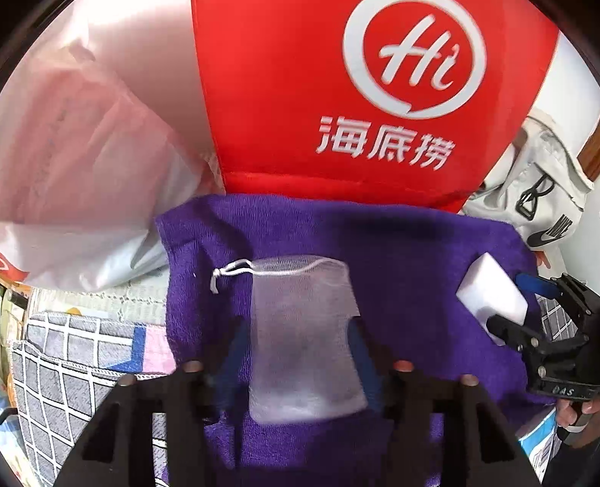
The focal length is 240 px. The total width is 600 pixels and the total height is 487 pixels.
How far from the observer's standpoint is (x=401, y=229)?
18.6 centimetres

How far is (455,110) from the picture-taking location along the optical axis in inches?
4.13

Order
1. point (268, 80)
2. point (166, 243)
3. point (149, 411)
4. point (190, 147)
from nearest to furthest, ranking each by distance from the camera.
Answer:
1. point (149, 411)
2. point (268, 80)
3. point (166, 243)
4. point (190, 147)

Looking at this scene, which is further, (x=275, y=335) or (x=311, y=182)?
(x=311, y=182)

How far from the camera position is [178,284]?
0.425 feet

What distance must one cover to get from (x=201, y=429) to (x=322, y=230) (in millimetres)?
151

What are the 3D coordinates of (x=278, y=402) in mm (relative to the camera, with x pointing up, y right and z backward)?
(-95, -13, -117)

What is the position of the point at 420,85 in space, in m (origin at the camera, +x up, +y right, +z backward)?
(0.089, 0.066, -0.095)

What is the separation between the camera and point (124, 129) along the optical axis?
0.302ft

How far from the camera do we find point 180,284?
0.130m

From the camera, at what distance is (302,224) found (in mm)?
172

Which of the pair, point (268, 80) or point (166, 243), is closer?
point (268, 80)

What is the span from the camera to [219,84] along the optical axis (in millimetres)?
98

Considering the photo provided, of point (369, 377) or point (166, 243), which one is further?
point (166, 243)

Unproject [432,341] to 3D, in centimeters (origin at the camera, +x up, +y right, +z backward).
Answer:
(-7.7, 10.7, -15.5)

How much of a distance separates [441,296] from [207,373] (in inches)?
7.48

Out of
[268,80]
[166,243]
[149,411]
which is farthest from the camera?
[166,243]

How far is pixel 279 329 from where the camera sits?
0.470 ft

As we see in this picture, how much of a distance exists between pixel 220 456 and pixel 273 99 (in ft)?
0.673

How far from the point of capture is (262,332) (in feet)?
0.456

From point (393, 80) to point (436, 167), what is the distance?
79mm

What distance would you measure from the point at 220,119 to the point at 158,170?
0.170ft

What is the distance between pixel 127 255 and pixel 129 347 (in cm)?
7.2
